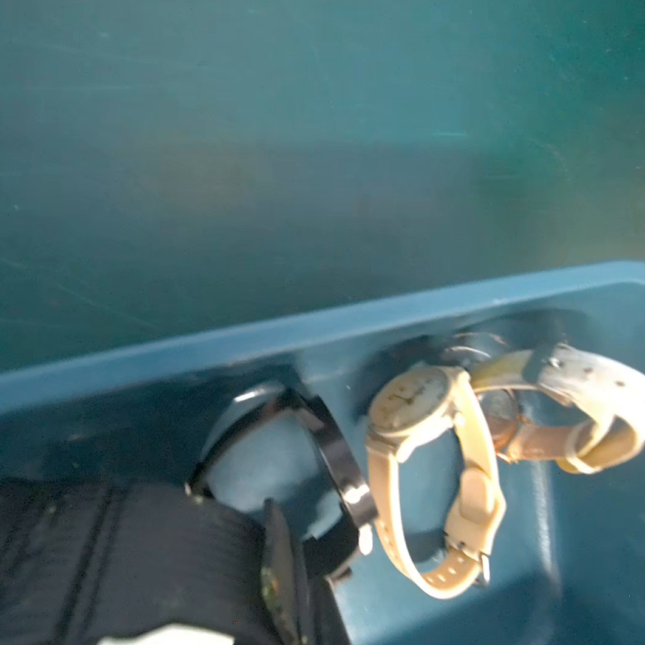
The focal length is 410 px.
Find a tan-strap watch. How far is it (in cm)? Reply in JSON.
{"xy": [426, 402], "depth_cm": 12.9}
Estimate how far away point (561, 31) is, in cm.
17.7
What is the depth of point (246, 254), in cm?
13.4
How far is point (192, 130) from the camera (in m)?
0.128
